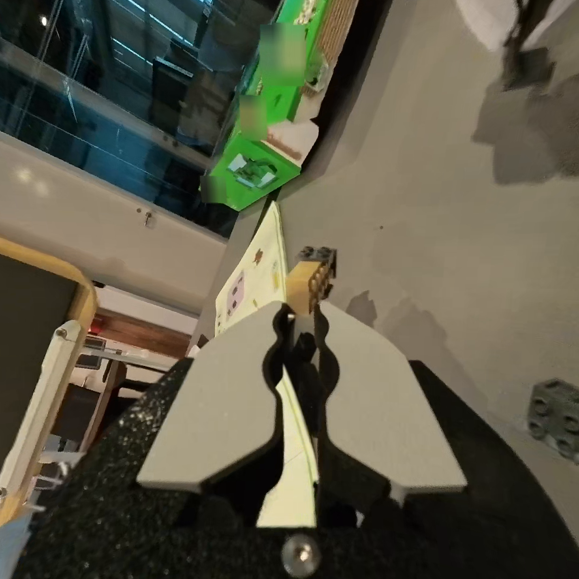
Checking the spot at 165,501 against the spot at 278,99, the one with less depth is the spot at 165,501.
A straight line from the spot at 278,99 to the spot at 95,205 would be 373.1 cm long.
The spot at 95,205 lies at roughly 344.0 cm from the camera.
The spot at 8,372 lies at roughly 37.0 cm from the camera.
